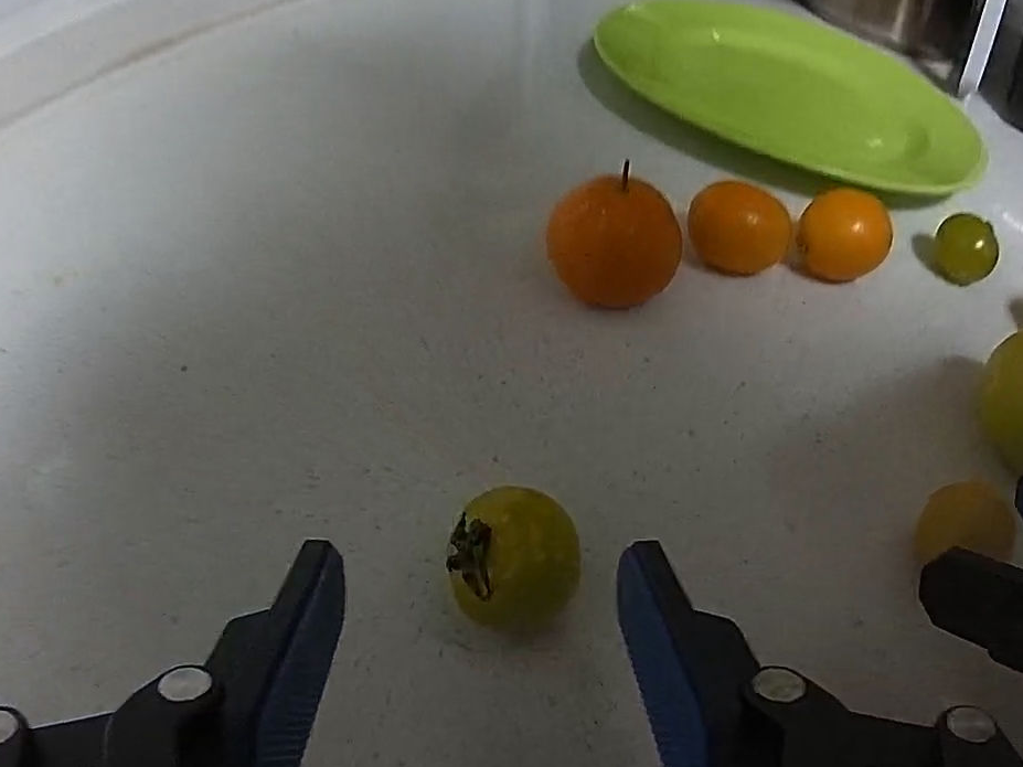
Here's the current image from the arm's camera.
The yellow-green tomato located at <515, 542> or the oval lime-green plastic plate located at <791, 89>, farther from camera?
oval lime-green plastic plate

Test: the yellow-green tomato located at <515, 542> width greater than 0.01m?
yes

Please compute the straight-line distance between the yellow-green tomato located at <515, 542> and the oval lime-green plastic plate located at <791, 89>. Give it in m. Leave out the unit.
0.314

